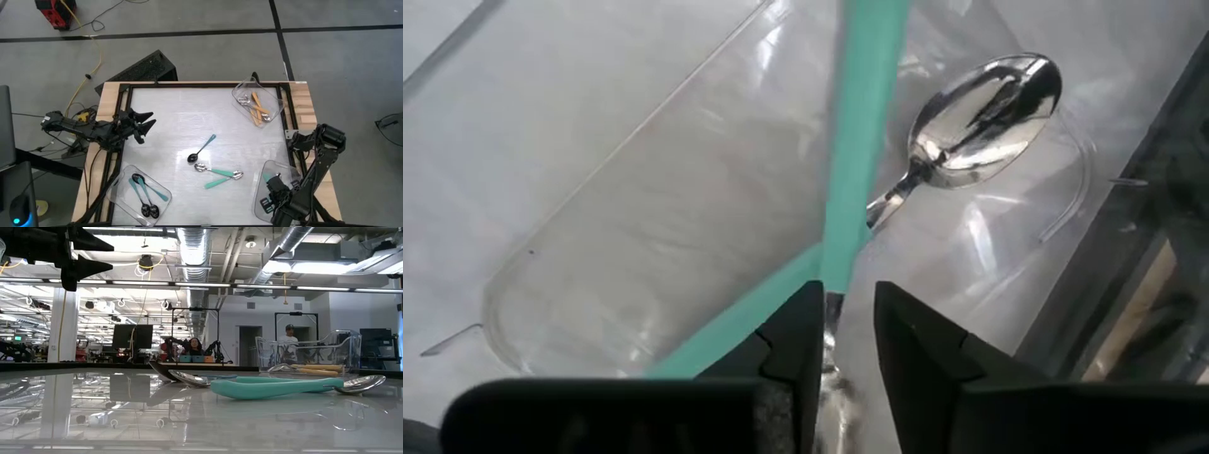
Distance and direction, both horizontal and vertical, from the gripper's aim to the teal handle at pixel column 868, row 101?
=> Right by 1.1 cm, up by 4.7 cm.
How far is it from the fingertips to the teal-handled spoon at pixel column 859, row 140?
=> Approximately 6.8 cm.
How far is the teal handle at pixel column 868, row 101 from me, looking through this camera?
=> Approximately 15.0 cm.
